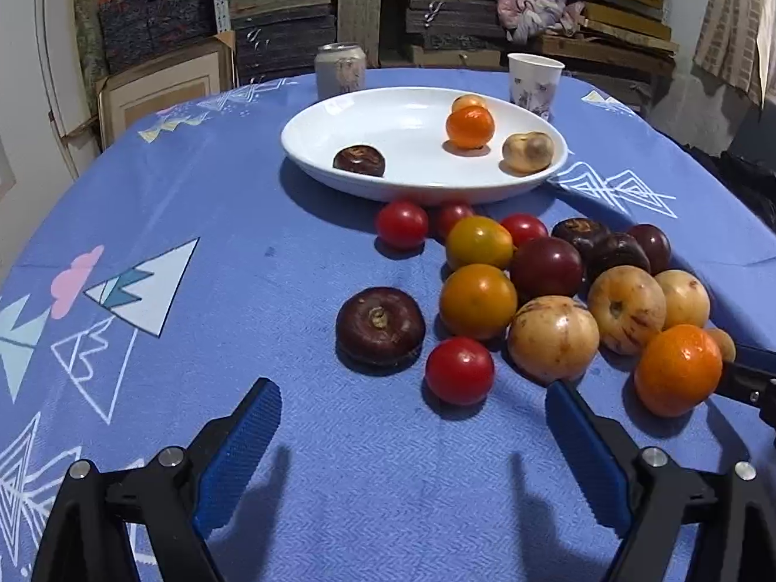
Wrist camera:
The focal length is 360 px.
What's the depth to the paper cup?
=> about 36.3 centimeters
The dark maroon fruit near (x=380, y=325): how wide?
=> about 4.1 centimeters
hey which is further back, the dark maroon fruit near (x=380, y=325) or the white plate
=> the white plate
